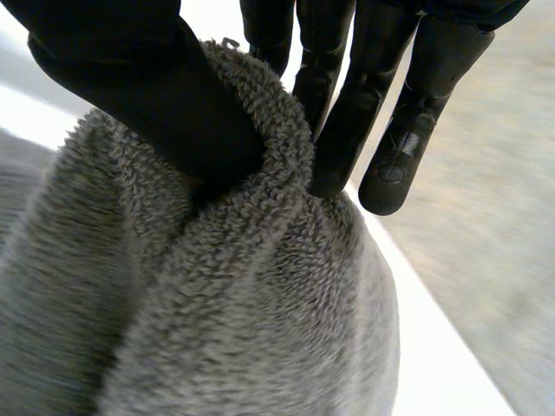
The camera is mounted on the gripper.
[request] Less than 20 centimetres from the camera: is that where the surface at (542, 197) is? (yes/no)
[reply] no
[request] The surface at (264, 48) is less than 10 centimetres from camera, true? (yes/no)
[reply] no
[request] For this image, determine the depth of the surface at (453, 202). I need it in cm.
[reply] 62.9 centimetres
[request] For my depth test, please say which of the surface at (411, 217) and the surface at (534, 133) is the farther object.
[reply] the surface at (411, 217)
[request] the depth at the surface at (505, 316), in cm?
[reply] 53.3 centimetres
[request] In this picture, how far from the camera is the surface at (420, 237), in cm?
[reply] 65.6 centimetres
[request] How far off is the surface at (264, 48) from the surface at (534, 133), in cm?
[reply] 60.1 centimetres
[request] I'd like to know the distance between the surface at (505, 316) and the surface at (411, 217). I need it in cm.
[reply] 22.8 centimetres
